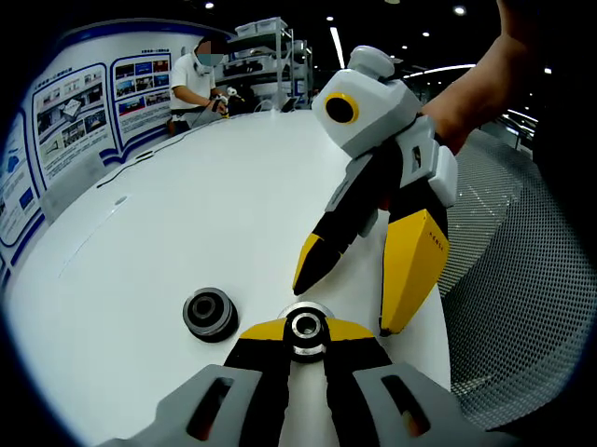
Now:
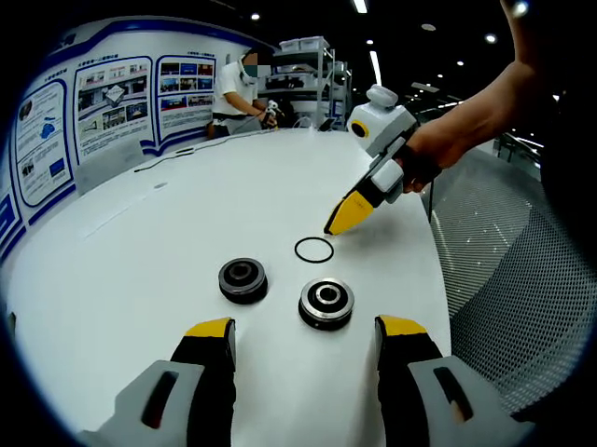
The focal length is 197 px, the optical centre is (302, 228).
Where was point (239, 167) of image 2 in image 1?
[198, 166]
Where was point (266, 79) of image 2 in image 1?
[223, 66]
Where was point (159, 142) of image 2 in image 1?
[121, 148]
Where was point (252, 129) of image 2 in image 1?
[211, 120]
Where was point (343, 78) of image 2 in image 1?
[303, 57]
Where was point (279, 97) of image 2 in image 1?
[238, 83]
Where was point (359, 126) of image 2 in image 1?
moved
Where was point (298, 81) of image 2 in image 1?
[256, 64]
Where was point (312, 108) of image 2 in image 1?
[272, 90]
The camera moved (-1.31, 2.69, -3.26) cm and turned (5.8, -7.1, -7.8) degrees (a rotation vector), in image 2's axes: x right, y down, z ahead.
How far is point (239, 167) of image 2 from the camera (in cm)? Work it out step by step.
Match in image 1: (198, 166)
Lens distortion: too large to triangulate
Estimated depth ≈ 51.3 cm
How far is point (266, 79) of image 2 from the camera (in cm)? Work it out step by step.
Match in image 1: (223, 66)
Lens distortion: too large to triangulate
Estimated depth ≈ 209.4 cm
